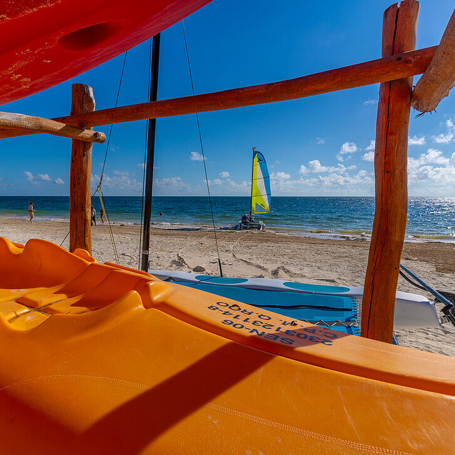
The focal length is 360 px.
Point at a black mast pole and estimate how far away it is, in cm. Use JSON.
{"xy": [150, 162], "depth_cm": 372.7}
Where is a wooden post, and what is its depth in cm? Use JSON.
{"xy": [224, 100], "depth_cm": 194.8}
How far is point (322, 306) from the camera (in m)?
3.12
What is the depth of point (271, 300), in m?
3.24
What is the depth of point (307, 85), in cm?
178.4
